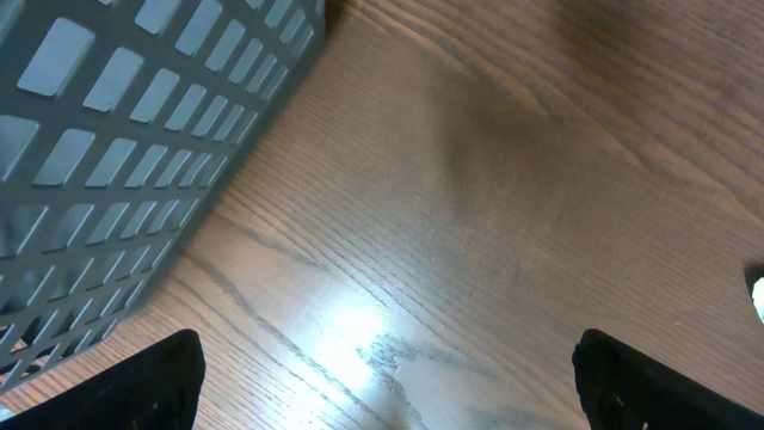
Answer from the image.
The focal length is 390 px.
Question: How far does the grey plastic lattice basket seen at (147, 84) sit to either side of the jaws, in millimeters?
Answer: 99 mm left

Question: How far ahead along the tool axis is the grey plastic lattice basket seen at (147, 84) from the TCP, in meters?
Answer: 0.098 m

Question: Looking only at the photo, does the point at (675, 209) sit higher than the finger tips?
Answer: yes

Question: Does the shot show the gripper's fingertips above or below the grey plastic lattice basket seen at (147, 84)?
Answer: below

